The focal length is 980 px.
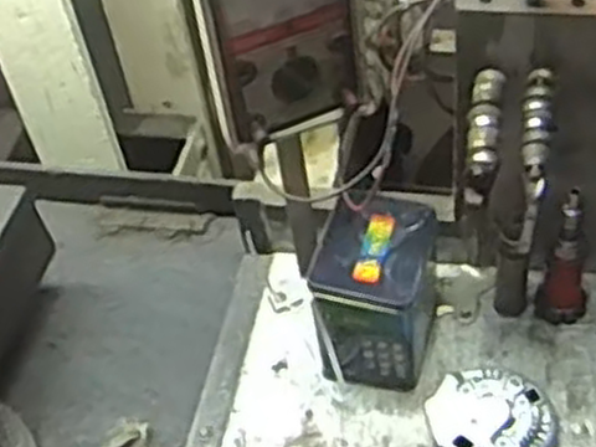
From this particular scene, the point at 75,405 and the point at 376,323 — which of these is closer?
the point at 376,323

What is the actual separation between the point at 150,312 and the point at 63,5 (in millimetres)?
363

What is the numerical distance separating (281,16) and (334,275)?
0.219 m

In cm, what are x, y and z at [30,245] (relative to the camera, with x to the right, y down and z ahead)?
(-27.0, 2.3, 103.3)

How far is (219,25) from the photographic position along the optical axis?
729 millimetres

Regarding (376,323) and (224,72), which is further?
(376,323)

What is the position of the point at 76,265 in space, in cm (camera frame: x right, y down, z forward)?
(-24.7, 4.7, 113.4)

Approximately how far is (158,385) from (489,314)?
0.340 m

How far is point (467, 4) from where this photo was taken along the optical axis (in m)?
0.732

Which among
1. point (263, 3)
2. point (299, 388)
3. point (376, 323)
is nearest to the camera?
point (263, 3)

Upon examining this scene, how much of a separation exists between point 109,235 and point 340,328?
351 millimetres

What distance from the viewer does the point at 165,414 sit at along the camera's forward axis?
96.6 cm

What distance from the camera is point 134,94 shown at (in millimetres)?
1634

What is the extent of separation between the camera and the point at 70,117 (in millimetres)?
1278

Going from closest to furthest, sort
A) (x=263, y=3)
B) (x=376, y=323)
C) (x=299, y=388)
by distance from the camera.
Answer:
(x=263, y=3) < (x=376, y=323) < (x=299, y=388)

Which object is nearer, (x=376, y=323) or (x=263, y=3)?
(x=263, y=3)

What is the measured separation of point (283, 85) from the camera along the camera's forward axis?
78.4 cm

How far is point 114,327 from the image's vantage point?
3.530 feet

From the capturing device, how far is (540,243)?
3.023 ft

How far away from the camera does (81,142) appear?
129.2cm

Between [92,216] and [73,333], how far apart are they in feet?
0.510

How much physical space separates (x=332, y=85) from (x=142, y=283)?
0.410m

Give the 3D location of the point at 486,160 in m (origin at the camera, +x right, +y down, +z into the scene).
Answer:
(0.144, -0.048, 0.740)
